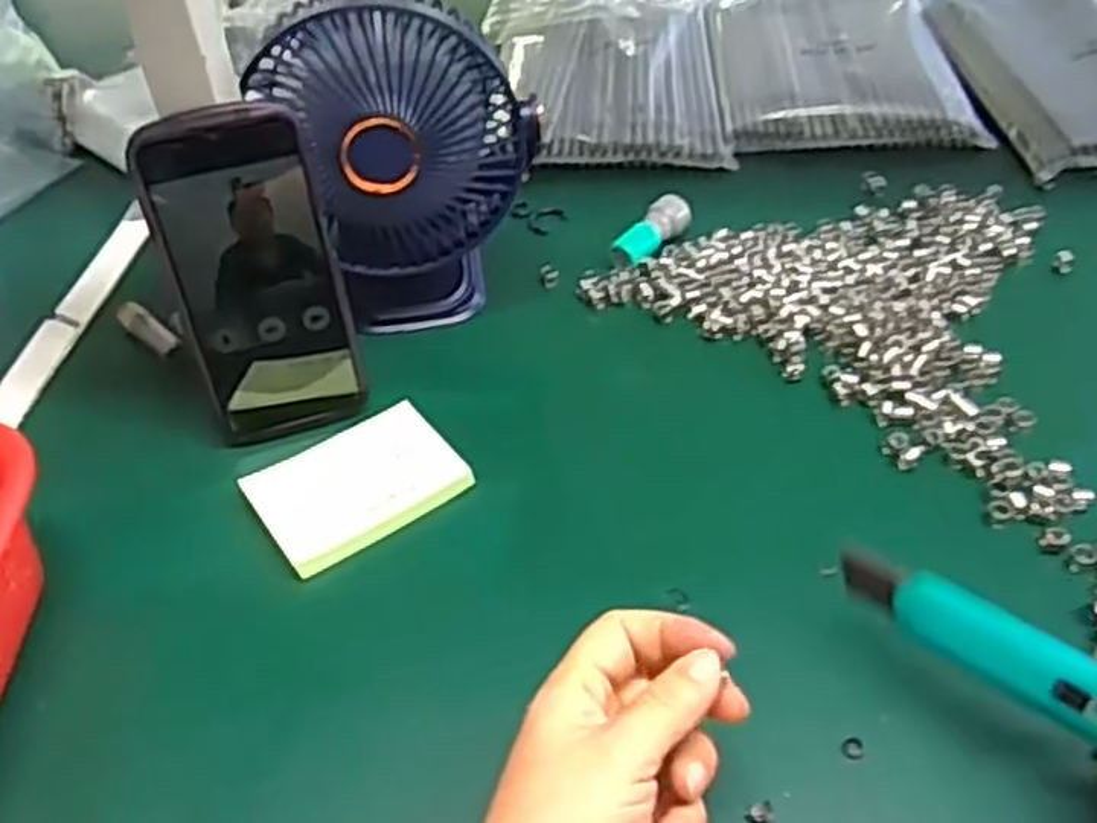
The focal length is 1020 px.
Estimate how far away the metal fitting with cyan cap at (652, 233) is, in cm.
63.3
